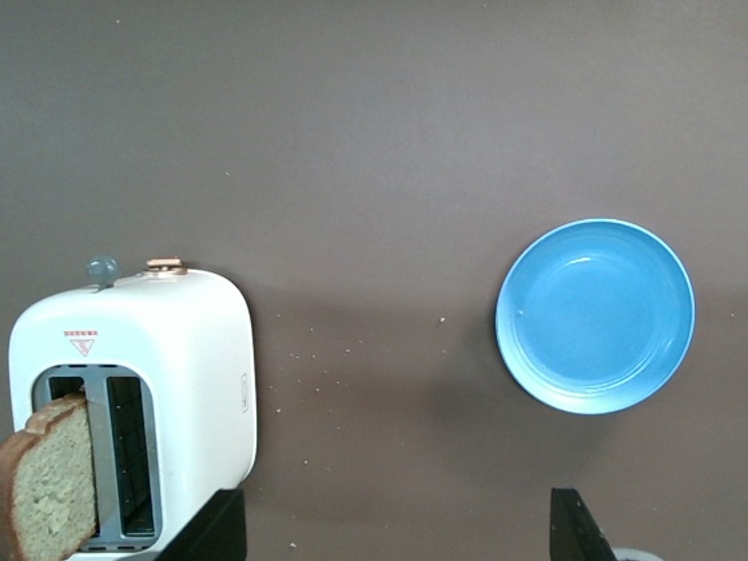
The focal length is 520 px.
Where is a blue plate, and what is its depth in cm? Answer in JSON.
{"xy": [595, 310], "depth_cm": 53.1}
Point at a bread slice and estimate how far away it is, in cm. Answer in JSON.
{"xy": [48, 517], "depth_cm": 34.7}
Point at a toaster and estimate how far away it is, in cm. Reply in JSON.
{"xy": [155, 343], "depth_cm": 37.0}
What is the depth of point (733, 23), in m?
0.50
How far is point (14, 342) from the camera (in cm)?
36.9
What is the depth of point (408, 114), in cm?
50.4
